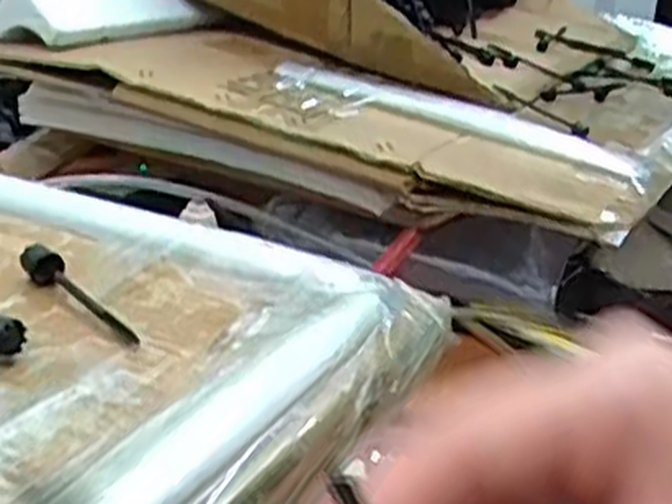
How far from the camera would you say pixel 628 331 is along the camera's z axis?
0.605 feet

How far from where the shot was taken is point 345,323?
0.38 metres

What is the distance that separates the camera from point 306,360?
1.153ft

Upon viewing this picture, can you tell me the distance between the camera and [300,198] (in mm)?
805

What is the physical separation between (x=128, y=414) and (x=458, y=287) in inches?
17.28

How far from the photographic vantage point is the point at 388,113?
780mm

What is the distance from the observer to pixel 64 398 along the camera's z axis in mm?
334

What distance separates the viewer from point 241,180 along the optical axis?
83.7 centimetres

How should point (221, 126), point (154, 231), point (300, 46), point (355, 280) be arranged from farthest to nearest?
point (300, 46), point (221, 126), point (154, 231), point (355, 280)

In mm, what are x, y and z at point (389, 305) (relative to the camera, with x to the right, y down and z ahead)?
(23, 23, 406)

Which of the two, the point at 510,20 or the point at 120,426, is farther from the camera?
the point at 510,20

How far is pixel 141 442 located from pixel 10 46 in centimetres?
67.3

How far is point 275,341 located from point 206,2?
67.2 centimetres

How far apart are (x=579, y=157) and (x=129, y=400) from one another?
478 mm

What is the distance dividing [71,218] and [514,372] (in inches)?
14.19

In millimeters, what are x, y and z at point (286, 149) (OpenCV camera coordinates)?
(-39, -81, 750)

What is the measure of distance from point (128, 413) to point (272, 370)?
0.05 metres

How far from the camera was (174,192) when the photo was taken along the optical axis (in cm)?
77.5

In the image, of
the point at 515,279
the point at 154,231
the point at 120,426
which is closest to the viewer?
the point at 120,426

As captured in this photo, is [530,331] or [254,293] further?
[530,331]

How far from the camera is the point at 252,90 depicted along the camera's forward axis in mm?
800

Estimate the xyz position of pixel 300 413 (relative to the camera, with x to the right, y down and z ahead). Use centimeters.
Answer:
(-1.2, 5.6, 32.8)

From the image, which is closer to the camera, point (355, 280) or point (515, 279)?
point (355, 280)
